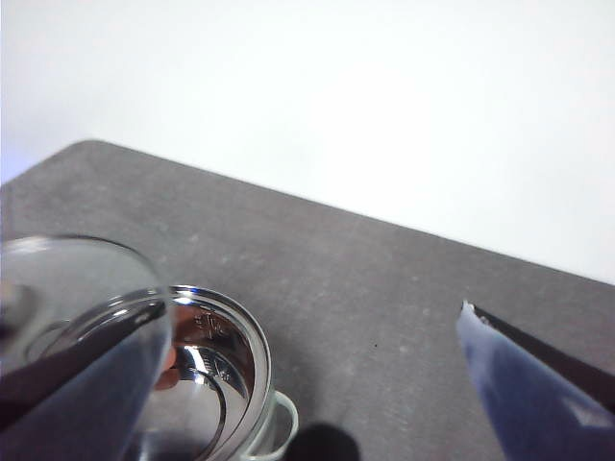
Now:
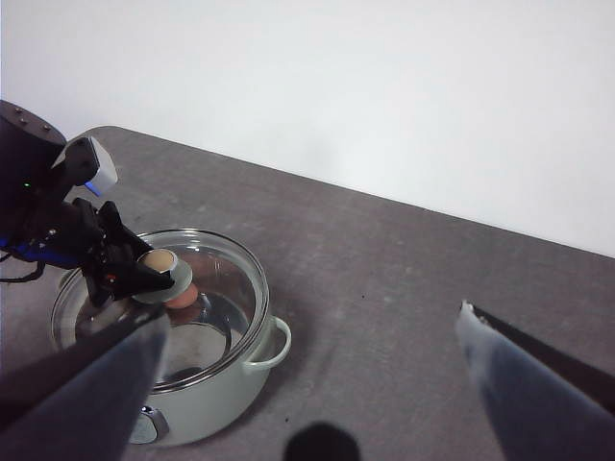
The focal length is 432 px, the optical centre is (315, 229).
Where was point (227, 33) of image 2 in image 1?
[222, 42]
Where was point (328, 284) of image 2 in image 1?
[336, 330]
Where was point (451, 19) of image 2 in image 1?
[478, 33]
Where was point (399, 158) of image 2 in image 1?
[413, 183]
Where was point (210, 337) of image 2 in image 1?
[203, 407]
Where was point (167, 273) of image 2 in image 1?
hidden
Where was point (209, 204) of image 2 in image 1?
[202, 232]
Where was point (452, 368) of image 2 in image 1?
[480, 436]
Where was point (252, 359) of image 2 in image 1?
[251, 451]
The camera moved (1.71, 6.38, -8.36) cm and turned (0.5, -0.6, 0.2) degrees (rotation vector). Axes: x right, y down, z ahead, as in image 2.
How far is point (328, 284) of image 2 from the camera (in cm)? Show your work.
Same point in image 1: (336, 330)
Lens distortion: small
Corrected for the turn = (336, 330) rotated by (-0.5, 0.6, -0.2) degrees = (341, 334)
Shift in y = 334 − 284 = 50 px
Pixels from centre = 334 − 229 = 105 px
Depth = (focal length × move down − pixels from centre × move ahead) / shift = (432 × 6.38 − 105 × (-8.36)) / 50 = (2756.16 − (-877.8)) / 50 = 3633.96 / 50 = 72.7 cm
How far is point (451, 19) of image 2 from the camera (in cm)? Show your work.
Same point in image 1: (478, 33)
Lens distortion: small
Corrected for the turn = (478, 33) rotated by (-0.5, 0.6, -0.2) degrees = (482, 36)
Shift in x = 482 − 451 = 31 px
Pixels from centre = 482 − 315 = 167 px
Depth = (focal length × move right − pixels from centre × move ahead) / shift = (432 × 1.71 − 167 × (-8.36)) / 31 = (738.72 − (-1396.12)) / 31 = 2134.84 / 31 = 68.9 cm
